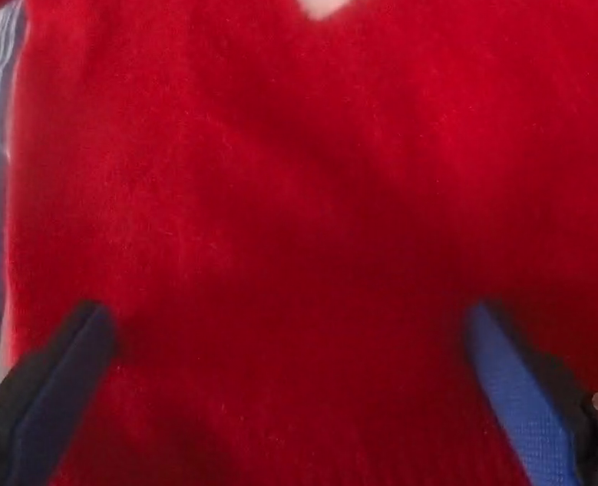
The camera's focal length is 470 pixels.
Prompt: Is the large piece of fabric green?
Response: No, it's red.

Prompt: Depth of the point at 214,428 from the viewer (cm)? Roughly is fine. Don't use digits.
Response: Eleven centimetres

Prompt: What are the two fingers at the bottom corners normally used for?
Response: They are used to grasp and hold objects.

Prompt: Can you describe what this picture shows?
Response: A close-up view of soft, fuzzy-looking fabric that fills most of the frame, with two gripper fingers reaching in from the lower corners.

